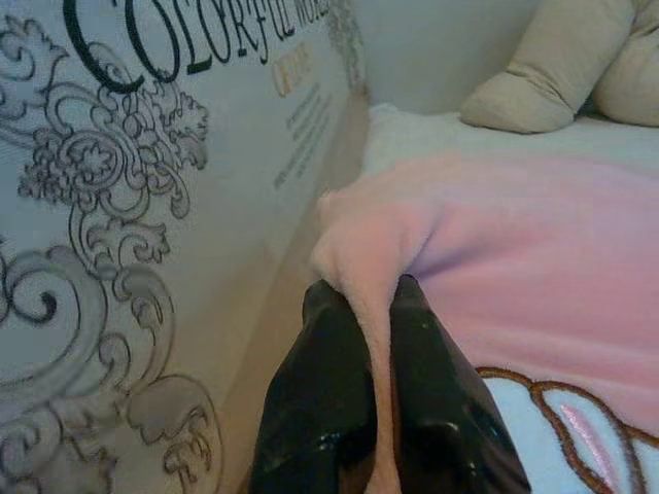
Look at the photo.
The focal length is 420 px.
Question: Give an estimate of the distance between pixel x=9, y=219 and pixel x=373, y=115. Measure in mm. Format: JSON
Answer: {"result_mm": 956}

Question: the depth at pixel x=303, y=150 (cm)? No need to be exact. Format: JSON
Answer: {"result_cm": 53}

